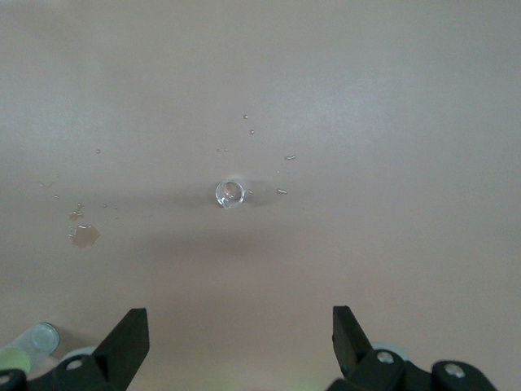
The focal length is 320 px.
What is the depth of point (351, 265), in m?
0.63
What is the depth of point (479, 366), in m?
0.66
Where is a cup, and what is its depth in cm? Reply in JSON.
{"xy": [229, 195], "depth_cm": 62.2}
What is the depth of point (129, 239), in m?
0.65
